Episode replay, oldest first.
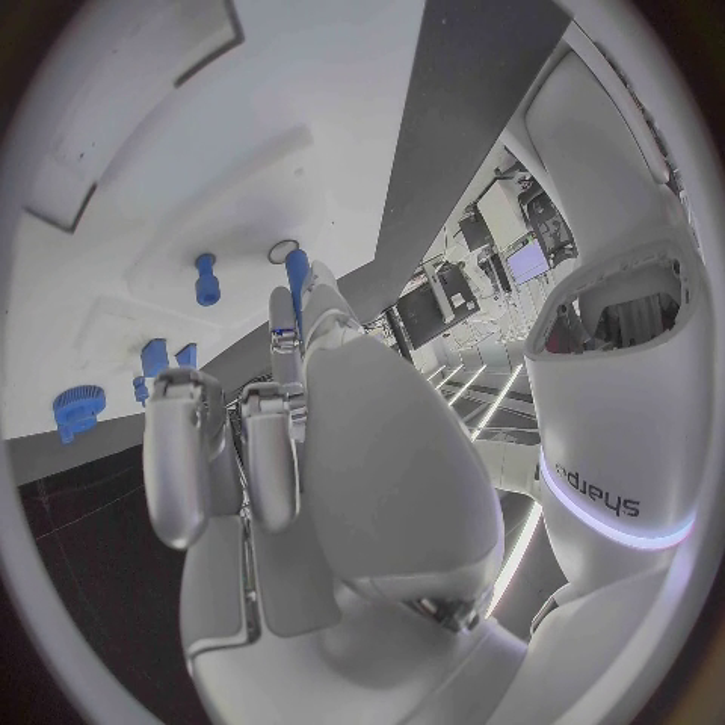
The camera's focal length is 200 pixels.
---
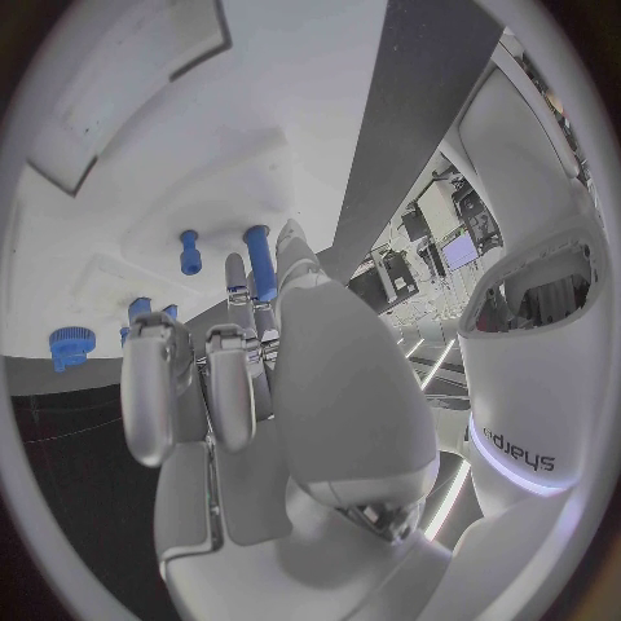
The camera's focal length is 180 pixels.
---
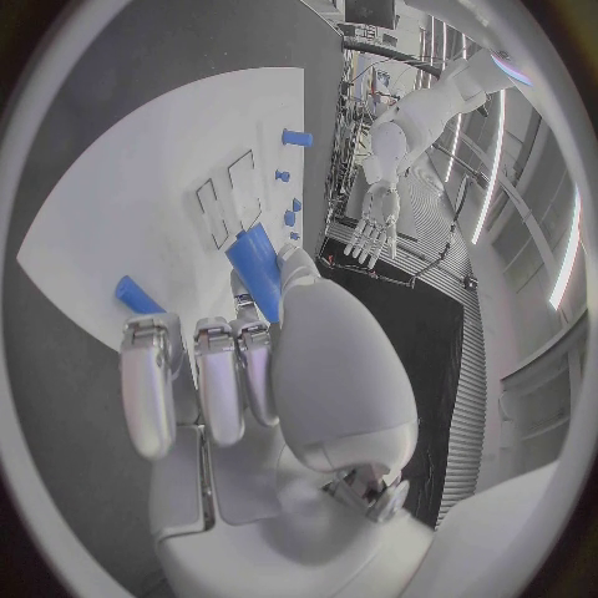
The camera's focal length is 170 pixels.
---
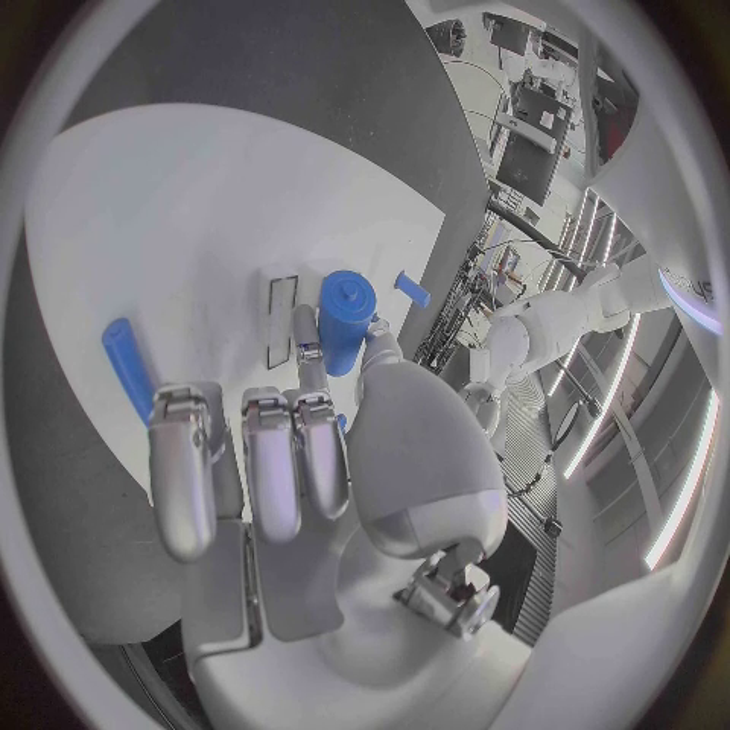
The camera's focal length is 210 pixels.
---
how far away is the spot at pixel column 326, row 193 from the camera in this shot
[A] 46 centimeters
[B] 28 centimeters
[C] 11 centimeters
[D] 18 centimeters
C
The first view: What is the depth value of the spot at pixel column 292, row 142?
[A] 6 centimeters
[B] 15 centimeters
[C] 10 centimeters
A
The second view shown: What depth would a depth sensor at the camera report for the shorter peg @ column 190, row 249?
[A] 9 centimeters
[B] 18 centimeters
A
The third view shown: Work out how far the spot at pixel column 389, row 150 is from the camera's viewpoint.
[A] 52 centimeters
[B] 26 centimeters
B
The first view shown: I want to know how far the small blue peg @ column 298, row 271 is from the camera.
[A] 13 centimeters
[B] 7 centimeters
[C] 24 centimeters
A
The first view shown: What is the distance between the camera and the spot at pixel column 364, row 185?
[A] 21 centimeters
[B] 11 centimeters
B
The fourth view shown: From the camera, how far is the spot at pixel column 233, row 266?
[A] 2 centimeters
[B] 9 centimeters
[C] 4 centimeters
B
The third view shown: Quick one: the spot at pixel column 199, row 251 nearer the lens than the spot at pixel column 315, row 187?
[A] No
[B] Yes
B
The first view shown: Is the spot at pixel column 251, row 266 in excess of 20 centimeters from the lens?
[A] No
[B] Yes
A
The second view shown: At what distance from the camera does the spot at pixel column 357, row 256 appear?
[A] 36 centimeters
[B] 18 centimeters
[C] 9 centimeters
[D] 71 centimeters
A
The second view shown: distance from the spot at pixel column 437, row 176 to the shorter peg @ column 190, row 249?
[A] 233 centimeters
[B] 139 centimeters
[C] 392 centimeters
A
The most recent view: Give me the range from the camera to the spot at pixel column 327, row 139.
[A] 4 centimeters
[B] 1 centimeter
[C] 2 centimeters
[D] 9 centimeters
D
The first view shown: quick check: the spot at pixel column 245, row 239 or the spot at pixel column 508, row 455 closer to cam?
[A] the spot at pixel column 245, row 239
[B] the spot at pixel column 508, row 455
A
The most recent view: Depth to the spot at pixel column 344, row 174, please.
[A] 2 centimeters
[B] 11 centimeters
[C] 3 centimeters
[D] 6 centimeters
B
